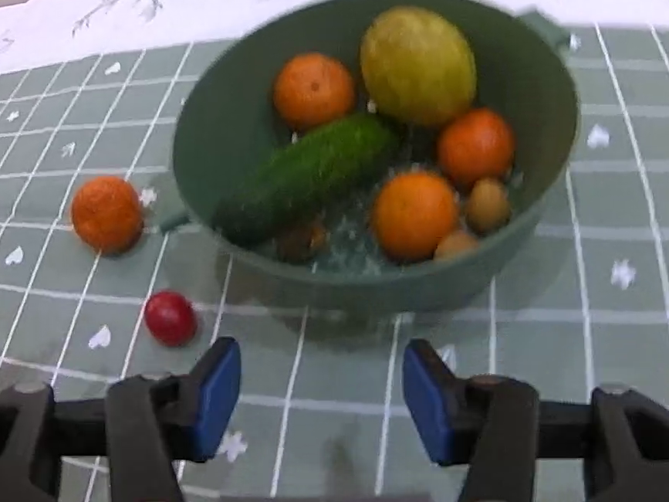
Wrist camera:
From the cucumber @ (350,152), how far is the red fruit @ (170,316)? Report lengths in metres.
0.124
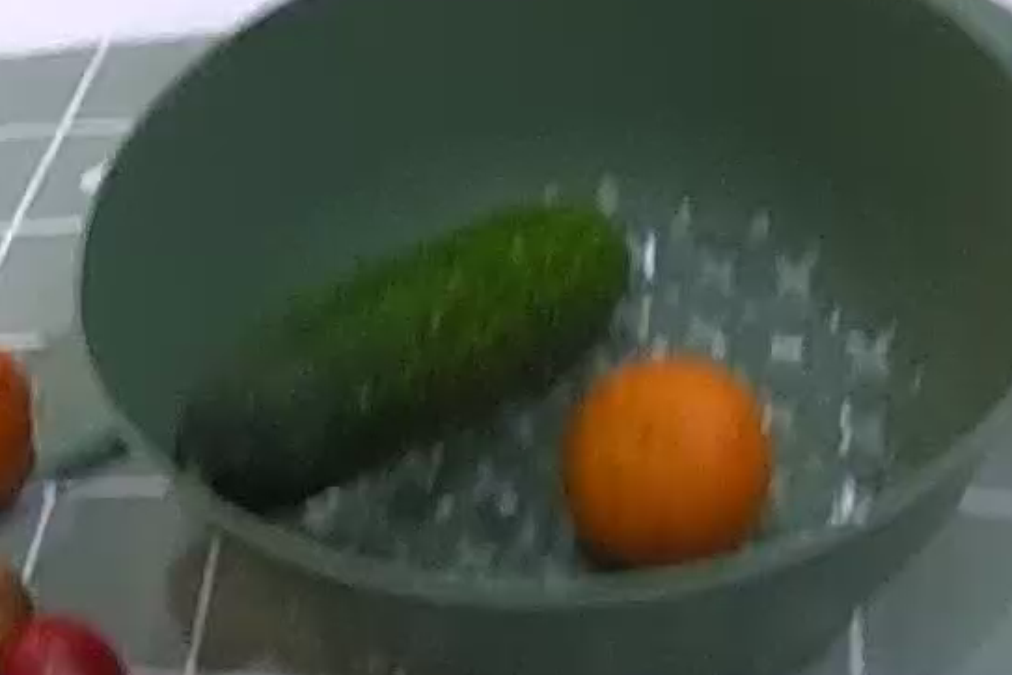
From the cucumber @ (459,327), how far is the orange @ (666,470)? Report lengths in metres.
0.050
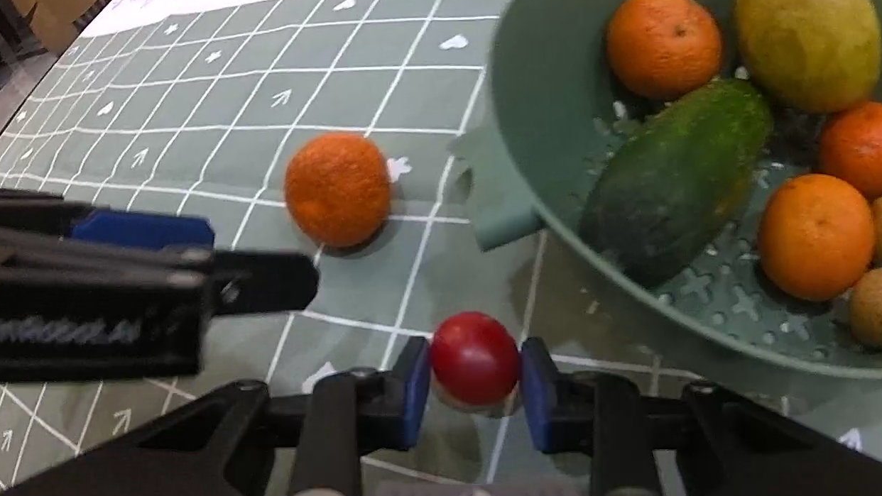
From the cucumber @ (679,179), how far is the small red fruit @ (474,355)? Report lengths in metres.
0.069
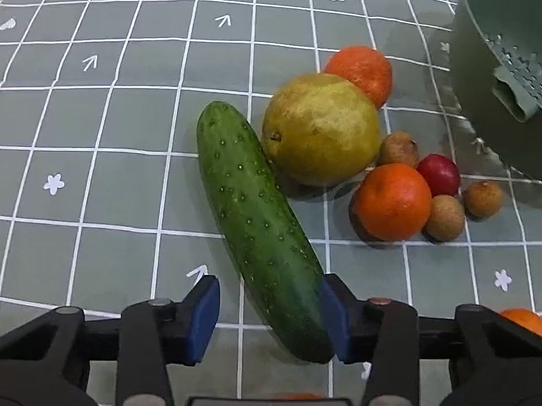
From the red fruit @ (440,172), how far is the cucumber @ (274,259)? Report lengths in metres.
0.120
